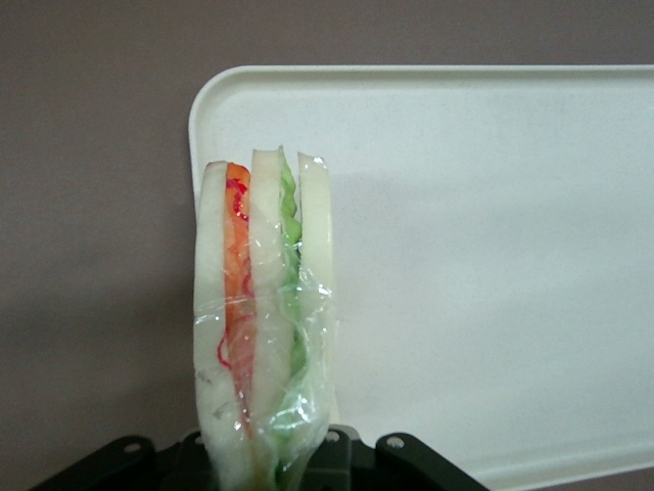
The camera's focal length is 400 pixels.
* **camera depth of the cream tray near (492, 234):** 259 mm.
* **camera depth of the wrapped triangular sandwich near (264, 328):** 106 mm.
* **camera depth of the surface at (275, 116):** 234 mm.
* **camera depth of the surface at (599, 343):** 273 mm.
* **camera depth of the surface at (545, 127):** 264 mm.
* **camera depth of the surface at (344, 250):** 242 mm.
